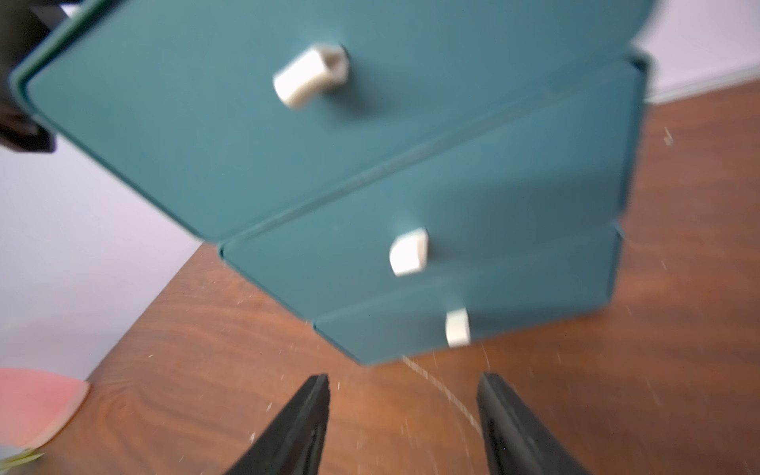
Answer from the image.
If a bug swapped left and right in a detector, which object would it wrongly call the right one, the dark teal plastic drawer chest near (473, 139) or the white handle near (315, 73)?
The white handle
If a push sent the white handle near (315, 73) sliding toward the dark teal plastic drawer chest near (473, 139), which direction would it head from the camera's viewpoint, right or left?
Right
